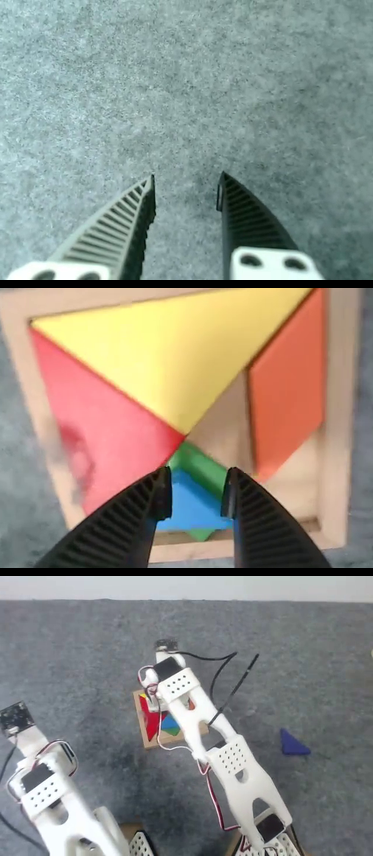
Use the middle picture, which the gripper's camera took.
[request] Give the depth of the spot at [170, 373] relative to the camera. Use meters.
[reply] Estimated at 0.120 m.
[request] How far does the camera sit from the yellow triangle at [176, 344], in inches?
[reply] Roughly 4.5 in.
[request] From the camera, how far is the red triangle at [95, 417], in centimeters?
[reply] 12.9 cm.
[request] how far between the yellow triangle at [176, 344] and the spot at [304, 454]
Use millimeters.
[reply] Close to 68 mm.
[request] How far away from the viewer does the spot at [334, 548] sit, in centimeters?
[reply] Somewhere near 15.5 cm.
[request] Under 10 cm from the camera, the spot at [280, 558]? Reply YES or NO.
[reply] YES
